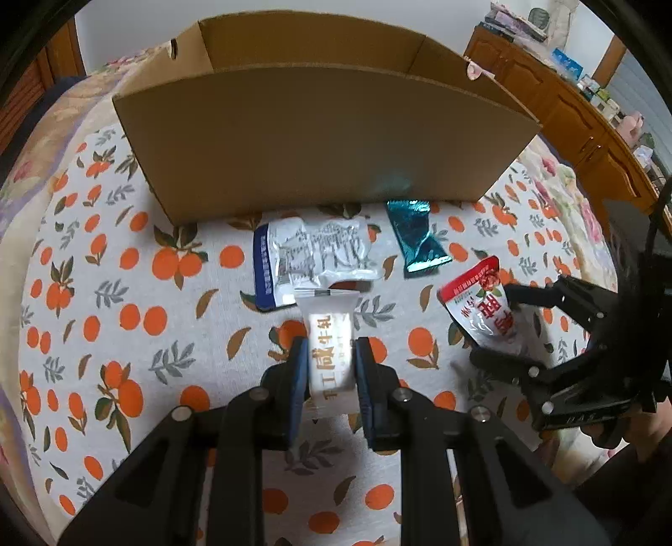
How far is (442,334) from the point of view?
18.2cm

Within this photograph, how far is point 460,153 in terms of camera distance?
0.169 meters

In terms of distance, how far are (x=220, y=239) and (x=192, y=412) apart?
0.145m

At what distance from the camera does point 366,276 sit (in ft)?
0.569

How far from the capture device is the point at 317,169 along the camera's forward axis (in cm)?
16.4

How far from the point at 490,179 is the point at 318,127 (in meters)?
0.187

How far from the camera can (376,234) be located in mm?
208

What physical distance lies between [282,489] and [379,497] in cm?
6.5

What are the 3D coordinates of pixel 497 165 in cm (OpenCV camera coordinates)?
(15.4, -10.7, 18.9)

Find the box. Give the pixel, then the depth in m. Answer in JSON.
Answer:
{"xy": [318, 147], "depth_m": 0.144}

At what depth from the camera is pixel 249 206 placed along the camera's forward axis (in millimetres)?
184

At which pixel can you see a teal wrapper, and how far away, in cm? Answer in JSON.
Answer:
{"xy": [415, 239], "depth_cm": 19.6}

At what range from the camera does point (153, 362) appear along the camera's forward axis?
0.137m

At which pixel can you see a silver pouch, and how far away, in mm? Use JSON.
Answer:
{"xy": [311, 261], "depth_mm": 167}

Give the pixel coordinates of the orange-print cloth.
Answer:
(105, 294)

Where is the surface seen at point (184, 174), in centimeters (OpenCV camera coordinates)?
(-9.4, -6.6, 13.3)

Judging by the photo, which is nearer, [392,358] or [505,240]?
[392,358]

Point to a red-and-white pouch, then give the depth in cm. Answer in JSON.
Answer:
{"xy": [482, 306], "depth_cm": 18.6}

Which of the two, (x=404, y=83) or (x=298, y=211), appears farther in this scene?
(x=298, y=211)

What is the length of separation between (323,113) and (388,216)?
0.117 metres

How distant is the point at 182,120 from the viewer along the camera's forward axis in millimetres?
97

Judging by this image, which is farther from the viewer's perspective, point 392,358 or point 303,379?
point 392,358

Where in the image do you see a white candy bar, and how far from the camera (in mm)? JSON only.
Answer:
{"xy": [330, 357], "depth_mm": 114}
